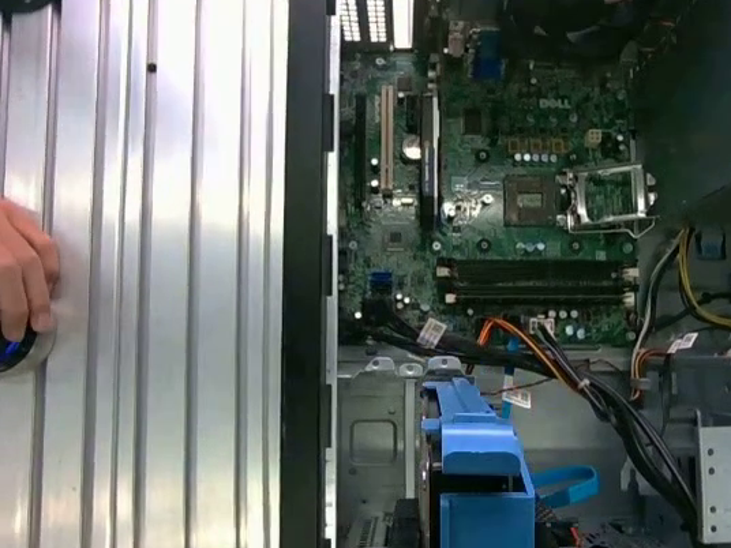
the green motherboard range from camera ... 44.1 cm
